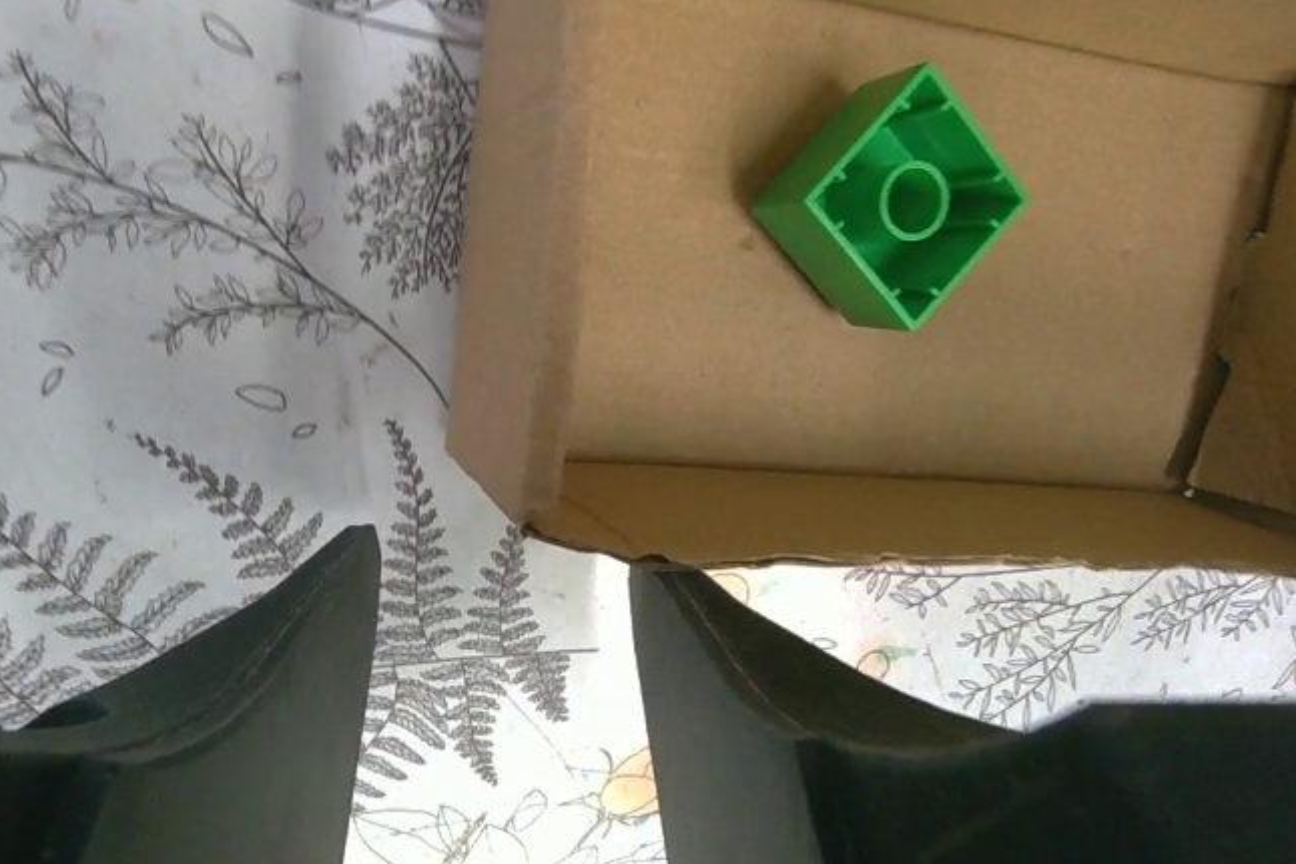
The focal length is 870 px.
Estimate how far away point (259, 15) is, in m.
0.139
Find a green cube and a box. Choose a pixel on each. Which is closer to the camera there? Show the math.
Green cube: at (891, 201), depth ≈ 15.6 cm
Box: at (1110, 421), depth ≈ 19.2 cm
Comparison: 15.6 < 19.2
Closer to the camera: green cube
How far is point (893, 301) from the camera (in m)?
0.151
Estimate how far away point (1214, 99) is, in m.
0.181
